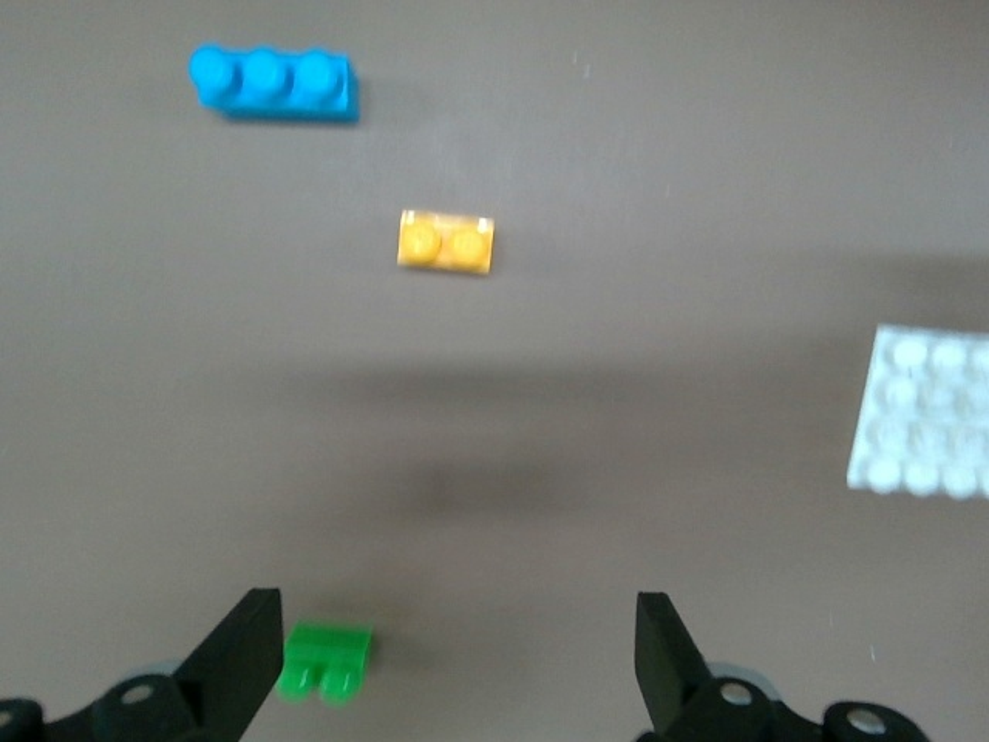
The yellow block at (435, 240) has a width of 3 centimeters.
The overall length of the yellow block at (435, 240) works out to 6 centimeters.
